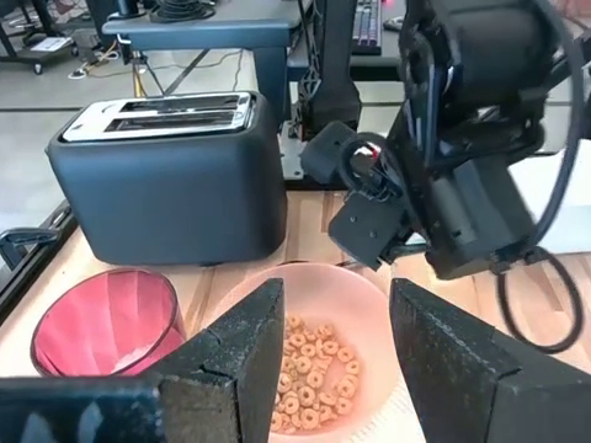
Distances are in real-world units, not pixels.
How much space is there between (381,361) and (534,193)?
367mm

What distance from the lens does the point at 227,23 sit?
89.3 cm

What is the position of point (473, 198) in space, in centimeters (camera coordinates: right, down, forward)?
(11.4, -1.5, 25.3)

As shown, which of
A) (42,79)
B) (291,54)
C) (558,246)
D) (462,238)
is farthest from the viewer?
(42,79)

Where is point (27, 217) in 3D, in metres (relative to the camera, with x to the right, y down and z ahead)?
(-1.418, -0.023, 2.116)

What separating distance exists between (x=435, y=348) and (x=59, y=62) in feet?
16.42

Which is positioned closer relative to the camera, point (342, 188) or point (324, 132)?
point (324, 132)

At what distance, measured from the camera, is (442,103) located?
23.6 cm

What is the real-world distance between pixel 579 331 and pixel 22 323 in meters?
0.62

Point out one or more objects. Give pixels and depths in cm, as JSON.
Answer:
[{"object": "bowl", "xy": [304, 357], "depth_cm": 38.6}]

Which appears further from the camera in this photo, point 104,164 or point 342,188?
point 342,188

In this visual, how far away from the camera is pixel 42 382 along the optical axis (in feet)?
0.12

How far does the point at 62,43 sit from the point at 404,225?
15.582 feet

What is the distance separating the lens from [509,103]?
23.9 cm

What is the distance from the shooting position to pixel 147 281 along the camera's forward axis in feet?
0.94

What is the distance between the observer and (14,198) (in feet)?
7.43

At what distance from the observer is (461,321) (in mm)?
77

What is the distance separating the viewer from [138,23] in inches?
36.62
